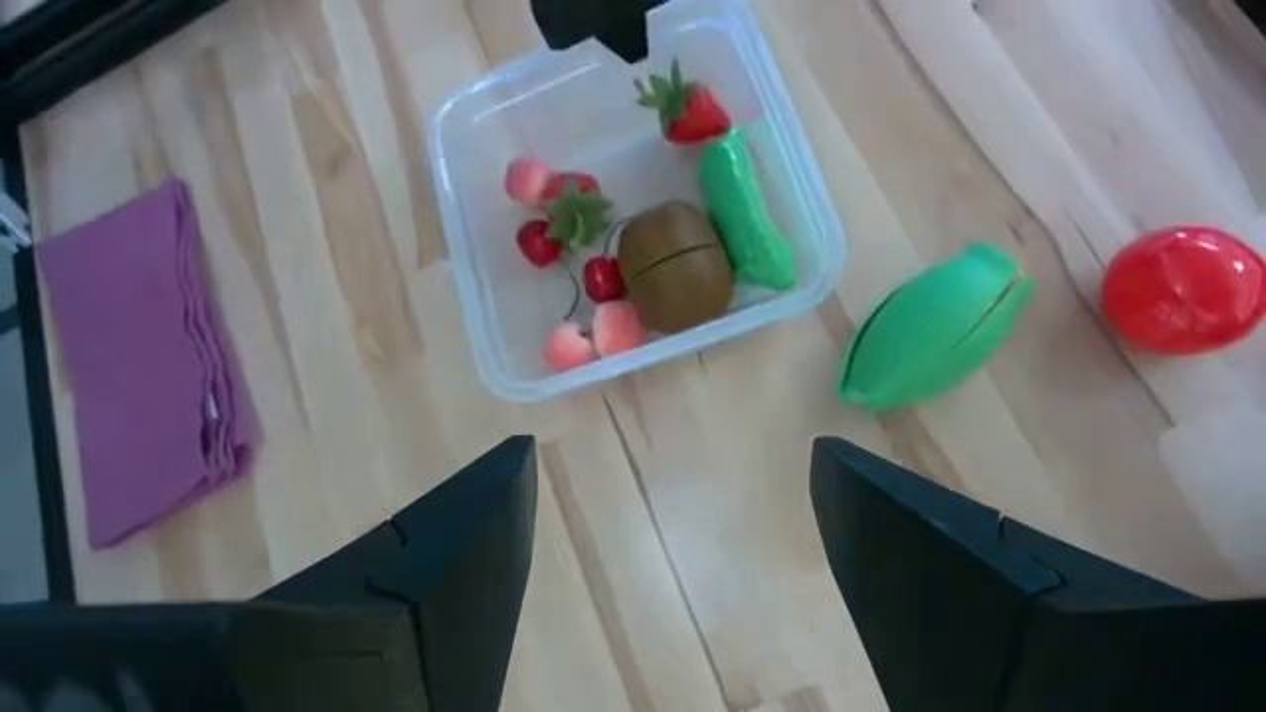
Operator: Tell me the width of the brown kiwi-like ball seen at (675, 260) in the real world. Report lengths in inches. Format: JSON
Robot: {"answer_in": 1.9}
Operator: How far is the brown kiwi-like ball seen at (675, 260) from where the picture was taken in inches? Format: JSON
Robot: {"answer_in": 11.7}
Operator: Give me the direct distance from the brown kiwi-like ball seen at (675, 260) to the red ball seen at (1183, 279). Report lengths in inches. Format: JSON
Robot: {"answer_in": 8.1}
Operator: Depth reading at the red ball seen at (1183, 279) in inches? Format: JSON
Robot: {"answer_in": 10.0}
